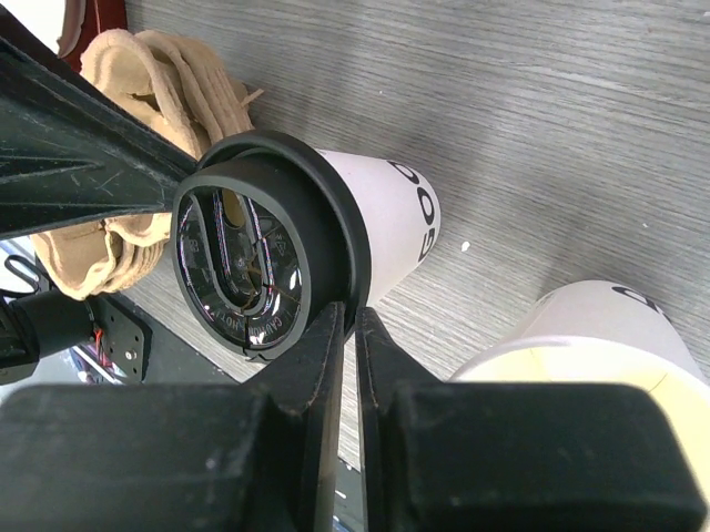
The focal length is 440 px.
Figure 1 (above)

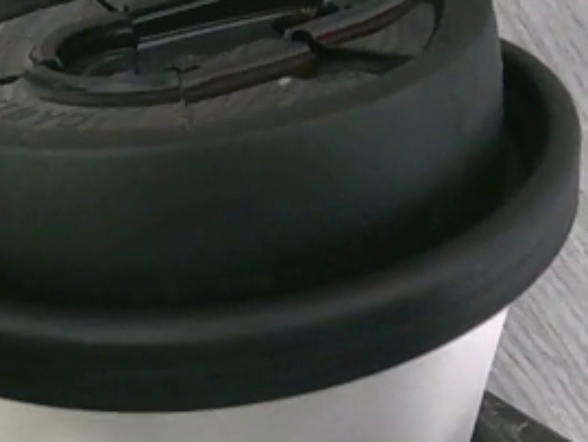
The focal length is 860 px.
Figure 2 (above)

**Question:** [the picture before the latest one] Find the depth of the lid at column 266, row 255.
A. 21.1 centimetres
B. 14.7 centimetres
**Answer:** B

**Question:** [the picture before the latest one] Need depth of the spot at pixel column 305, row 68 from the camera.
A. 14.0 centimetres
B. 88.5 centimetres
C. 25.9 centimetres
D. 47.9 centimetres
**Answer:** C

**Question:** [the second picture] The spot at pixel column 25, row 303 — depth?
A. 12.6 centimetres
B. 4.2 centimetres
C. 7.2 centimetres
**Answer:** C

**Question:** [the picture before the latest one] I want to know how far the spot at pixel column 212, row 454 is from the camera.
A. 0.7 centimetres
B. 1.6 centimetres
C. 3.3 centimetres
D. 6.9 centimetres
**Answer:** C

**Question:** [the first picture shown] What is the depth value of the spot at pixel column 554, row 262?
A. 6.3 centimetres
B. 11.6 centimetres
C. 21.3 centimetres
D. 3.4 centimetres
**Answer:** C

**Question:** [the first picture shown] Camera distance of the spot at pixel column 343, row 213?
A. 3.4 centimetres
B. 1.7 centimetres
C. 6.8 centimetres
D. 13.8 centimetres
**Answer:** D

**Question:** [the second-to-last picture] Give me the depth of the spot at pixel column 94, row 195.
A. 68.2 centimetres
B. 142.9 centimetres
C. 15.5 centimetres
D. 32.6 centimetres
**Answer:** C

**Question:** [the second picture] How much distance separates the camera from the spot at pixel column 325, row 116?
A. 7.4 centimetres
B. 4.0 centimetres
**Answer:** A

